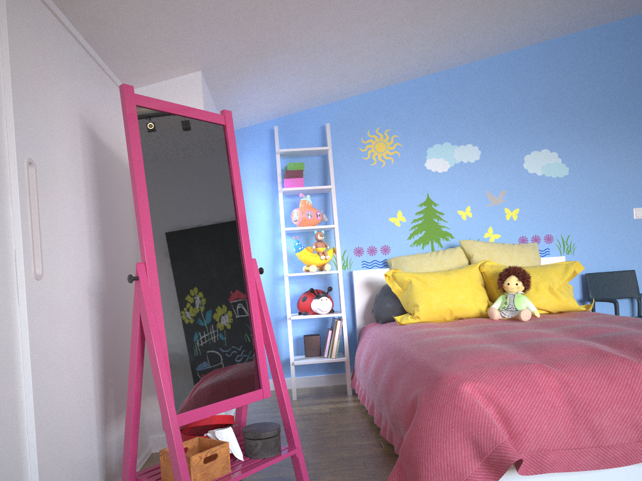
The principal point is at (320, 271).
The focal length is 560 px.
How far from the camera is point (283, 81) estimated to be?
10.6 ft

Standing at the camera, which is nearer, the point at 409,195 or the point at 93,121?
the point at 93,121

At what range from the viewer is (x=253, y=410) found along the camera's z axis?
3.39 m

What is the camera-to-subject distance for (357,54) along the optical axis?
316cm

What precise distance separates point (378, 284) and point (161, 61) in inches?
82.2

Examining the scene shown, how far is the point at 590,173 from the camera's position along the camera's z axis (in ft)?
13.5

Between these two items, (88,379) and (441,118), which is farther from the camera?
(441,118)

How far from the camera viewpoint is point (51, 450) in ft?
5.24

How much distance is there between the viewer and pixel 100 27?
6.75 feet

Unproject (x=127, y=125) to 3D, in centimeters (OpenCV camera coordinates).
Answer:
(-63, -48, 182)

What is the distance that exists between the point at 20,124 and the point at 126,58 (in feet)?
3.13

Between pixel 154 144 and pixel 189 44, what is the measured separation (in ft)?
2.46

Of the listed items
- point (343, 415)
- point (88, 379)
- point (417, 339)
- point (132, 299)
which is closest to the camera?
point (88, 379)

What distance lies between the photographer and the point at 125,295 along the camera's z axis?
96.3 inches

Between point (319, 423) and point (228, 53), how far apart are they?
1937 mm

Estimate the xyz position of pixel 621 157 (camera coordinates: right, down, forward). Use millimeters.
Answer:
(2234, -844, 4125)

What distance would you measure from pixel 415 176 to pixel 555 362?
225 cm

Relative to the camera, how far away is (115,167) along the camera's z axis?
2436 millimetres

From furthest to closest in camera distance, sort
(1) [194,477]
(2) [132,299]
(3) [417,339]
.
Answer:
(3) [417,339] > (2) [132,299] > (1) [194,477]

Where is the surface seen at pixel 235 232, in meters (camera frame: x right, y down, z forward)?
(-0.33, -0.15, 2.14)

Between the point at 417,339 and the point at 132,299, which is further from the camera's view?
the point at 417,339

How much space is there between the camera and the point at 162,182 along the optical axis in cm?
190

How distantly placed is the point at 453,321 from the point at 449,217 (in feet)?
3.37
